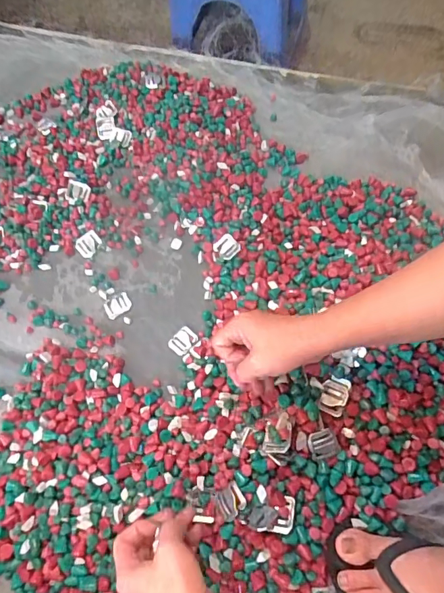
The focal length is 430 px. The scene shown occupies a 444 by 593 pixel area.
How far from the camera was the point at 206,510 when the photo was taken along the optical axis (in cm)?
46.2

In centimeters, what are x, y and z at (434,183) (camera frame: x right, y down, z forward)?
(30.6, -16.2, 62.5)

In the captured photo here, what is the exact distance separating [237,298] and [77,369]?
225 mm

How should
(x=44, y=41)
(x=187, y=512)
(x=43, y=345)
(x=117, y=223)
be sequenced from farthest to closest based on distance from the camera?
1. (x=44, y=41)
2. (x=117, y=223)
3. (x=43, y=345)
4. (x=187, y=512)

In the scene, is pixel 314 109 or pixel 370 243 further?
pixel 314 109

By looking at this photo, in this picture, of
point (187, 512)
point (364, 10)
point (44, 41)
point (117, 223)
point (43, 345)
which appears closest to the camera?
point (187, 512)

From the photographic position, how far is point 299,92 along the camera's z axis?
2.425ft

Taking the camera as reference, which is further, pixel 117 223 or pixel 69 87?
pixel 69 87

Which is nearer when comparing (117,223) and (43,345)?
(43,345)

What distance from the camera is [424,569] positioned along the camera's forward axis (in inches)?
16.18

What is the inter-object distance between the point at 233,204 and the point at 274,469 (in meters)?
0.372

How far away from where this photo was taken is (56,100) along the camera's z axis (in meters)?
0.767

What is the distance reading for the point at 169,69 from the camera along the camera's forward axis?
773 mm

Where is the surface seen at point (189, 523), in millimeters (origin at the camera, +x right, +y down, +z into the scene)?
(-32, 220, 421)

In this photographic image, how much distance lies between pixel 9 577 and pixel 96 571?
0.100m

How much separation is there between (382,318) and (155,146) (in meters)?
0.483

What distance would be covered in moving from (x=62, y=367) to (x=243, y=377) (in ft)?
0.882

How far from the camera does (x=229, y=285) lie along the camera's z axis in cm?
58.8

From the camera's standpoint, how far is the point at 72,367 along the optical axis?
559mm

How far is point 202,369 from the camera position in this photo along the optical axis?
54.8 centimetres

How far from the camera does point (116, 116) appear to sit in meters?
0.735

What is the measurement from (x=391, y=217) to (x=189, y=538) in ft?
1.570

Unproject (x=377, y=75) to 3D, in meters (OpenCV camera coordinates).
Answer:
(0.346, -0.490, 0.966)
